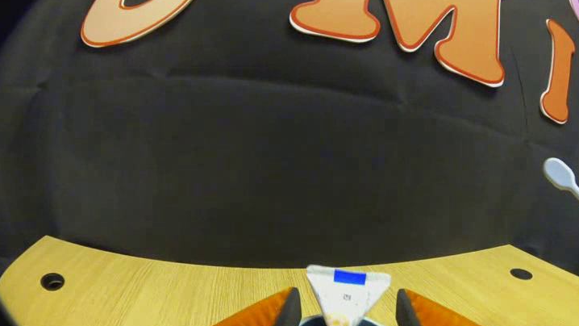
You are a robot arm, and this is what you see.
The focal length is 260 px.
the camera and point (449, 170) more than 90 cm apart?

nope

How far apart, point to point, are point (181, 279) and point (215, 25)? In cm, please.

roughly 42.5 cm

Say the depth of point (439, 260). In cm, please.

roughly 43.7 cm

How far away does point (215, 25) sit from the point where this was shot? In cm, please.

roughly 29.3 cm

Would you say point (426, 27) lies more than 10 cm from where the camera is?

yep

